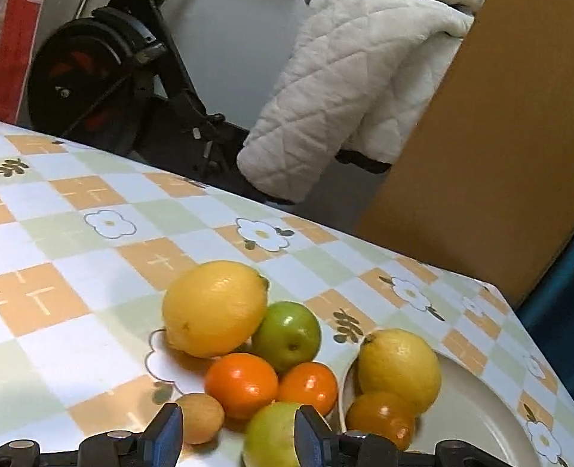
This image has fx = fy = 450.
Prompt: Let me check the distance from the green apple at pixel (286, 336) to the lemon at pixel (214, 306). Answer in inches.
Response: Roughly 2.1 in in a straight line.

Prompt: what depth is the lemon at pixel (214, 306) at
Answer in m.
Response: That's 0.243 m.

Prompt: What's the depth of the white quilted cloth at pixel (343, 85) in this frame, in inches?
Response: It's 31.1 in away.

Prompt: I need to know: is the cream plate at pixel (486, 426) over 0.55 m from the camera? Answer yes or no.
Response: no

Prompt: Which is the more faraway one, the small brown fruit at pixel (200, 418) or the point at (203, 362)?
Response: The farther one is the point at (203, 362).

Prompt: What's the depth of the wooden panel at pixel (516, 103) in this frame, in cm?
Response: Estimated at 60.5 cm.

